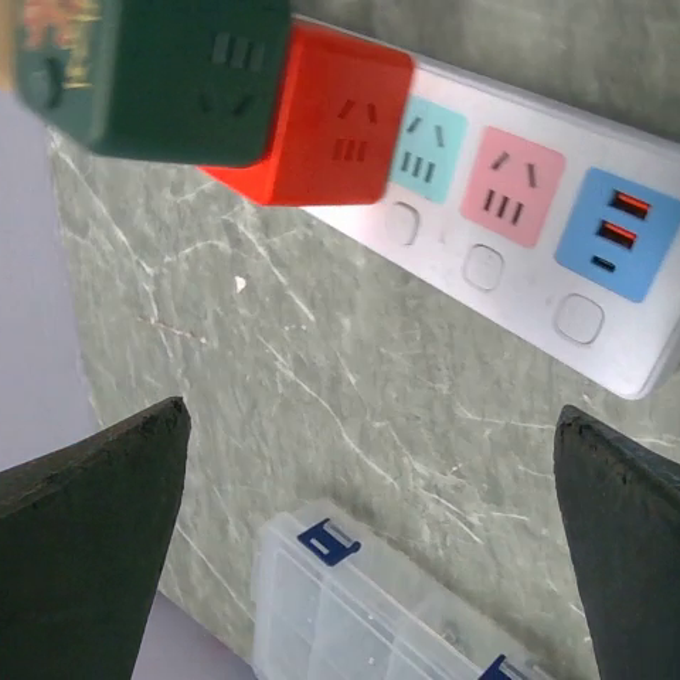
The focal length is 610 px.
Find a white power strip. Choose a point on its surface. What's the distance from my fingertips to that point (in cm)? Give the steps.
Where the fingertips would meet: at (371, 415), depth ≈ 14.9 cm
White power strip: at (563, 218), depth ≈ 20.6 cm
Forward = object depth − fingertip depth = 20.6 − 14.9 = 5.7 cm
Right of the fingertips ≈ 6.2 cm
Down from the fingertips ≈ -6.0 cm
Straight-line distance = √(forward² + right² + down²) = √(5.7² + 6.2² + (-6.0)²) = 10.3 cm
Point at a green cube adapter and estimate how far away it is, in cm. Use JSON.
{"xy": [149, 74], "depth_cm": 16.1}
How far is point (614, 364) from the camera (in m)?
0.205
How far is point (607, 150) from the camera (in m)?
0.191
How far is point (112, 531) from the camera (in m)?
0.107
